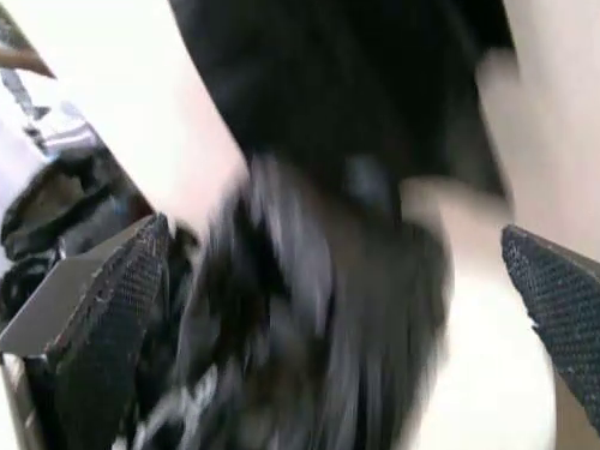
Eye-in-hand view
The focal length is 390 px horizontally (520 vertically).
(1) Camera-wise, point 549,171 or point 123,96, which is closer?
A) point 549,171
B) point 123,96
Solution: A)
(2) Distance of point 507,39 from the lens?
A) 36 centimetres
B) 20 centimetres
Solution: A)
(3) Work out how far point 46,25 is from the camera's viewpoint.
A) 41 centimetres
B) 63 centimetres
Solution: B)
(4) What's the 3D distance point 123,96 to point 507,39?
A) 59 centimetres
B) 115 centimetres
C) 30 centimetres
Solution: A)
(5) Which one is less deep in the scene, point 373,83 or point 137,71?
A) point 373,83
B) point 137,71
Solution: A)
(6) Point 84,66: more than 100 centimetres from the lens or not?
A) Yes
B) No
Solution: B)
